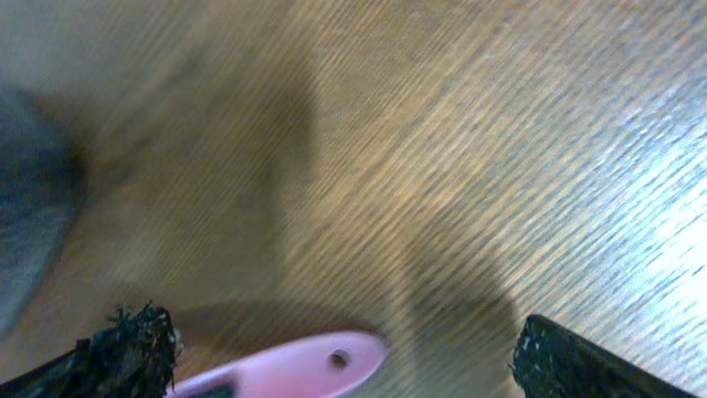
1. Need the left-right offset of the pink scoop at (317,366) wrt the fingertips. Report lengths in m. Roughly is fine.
Close to 0.01 meters left.
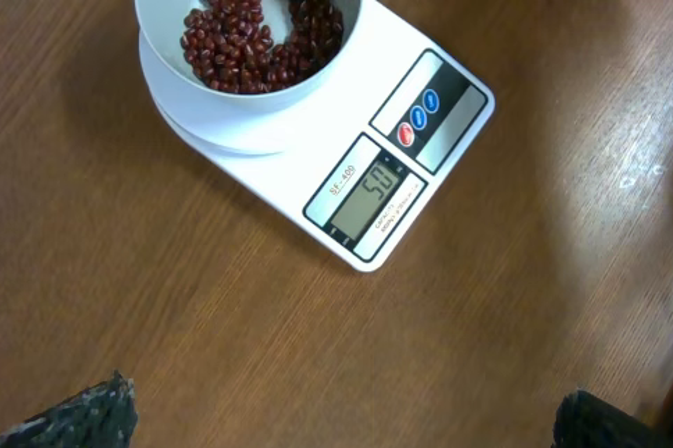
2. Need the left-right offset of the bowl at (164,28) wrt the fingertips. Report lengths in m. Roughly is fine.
Close to 0.11 meters left.
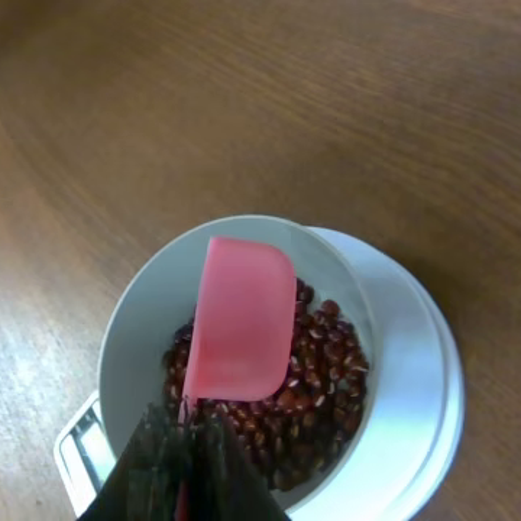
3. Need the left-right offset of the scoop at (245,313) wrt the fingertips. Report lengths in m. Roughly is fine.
Close to 0.01 meters right.
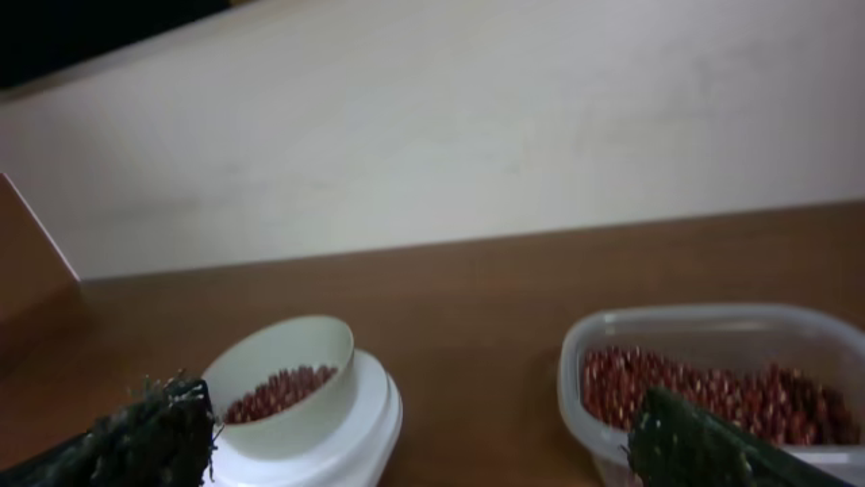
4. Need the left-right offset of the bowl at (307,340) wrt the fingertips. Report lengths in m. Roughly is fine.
Close to 0.11 meters left.
